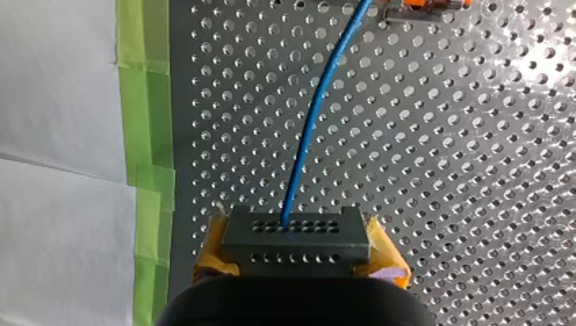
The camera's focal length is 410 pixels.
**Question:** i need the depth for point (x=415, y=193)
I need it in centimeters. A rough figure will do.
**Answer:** It's roughly 38 cm from the lens.

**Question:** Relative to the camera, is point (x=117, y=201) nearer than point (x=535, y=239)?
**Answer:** no

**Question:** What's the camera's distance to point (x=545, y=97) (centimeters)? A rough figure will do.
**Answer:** I'd estimate 33 cm.

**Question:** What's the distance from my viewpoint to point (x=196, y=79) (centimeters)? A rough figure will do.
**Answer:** Around 38 cm.

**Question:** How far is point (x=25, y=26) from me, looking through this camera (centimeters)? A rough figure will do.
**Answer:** Estimated at 39 cm.

